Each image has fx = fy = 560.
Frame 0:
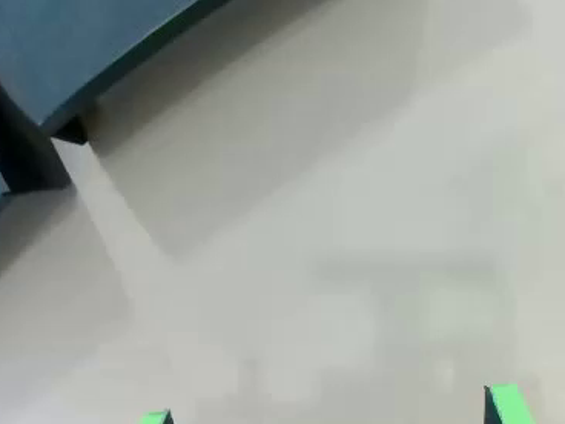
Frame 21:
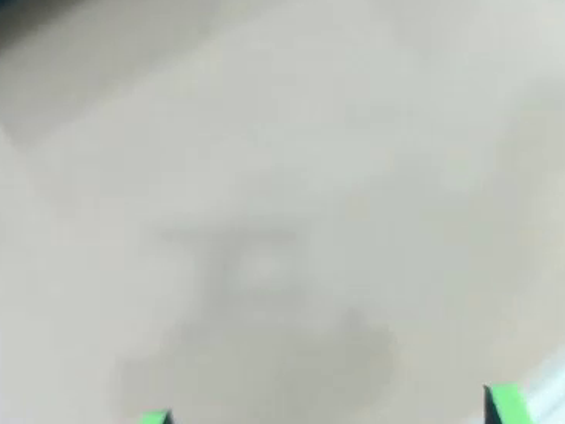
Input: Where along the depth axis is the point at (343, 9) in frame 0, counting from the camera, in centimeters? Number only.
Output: 27.0
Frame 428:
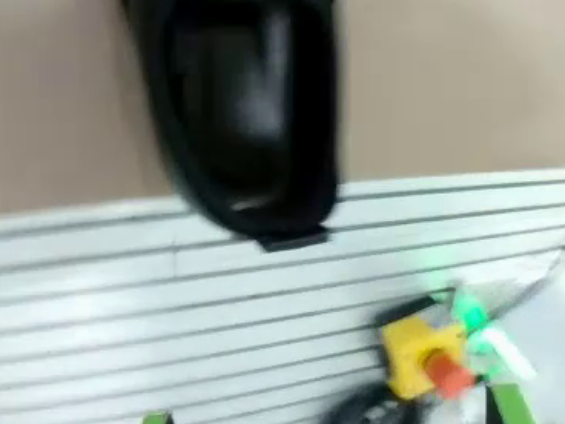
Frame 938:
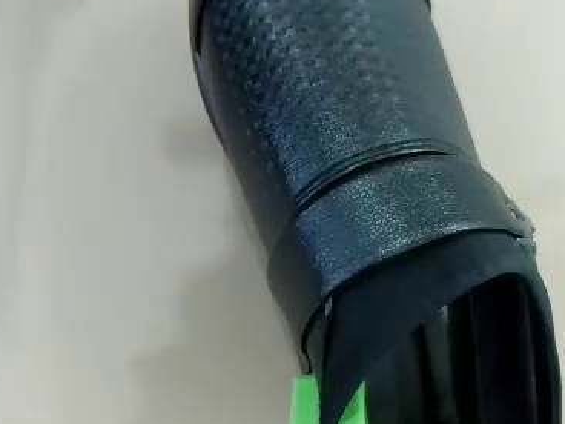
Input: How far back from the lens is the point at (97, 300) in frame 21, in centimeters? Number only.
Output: 31.4
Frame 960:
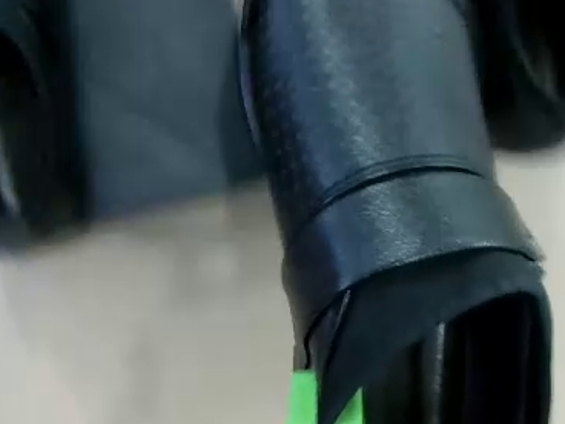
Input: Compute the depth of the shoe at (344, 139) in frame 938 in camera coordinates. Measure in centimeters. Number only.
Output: 12.9
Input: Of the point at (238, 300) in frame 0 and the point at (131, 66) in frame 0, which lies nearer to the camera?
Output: point at (131, 66) in frame 0
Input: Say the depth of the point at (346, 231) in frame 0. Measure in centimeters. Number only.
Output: 25.1
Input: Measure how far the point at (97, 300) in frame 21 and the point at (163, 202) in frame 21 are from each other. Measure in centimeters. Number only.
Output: 7.0
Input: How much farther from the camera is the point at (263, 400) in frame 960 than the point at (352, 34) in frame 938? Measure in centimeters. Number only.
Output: 25.5
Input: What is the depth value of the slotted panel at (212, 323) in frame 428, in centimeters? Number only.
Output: 49.5
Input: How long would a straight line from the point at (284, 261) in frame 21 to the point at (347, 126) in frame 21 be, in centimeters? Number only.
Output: 9.0
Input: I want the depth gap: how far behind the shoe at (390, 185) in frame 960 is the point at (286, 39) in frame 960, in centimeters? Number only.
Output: 2.3
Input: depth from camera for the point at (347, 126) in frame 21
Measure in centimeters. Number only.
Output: 33.6
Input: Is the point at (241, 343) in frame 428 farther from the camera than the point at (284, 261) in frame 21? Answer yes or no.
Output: yes
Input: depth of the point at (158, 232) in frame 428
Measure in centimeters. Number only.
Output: 43.7
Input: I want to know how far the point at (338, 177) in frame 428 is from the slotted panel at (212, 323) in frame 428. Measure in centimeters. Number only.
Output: 32.9
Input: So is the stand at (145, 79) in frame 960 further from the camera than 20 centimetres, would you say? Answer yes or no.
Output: yes
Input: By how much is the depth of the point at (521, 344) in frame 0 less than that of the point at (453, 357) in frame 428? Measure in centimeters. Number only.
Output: 29.4
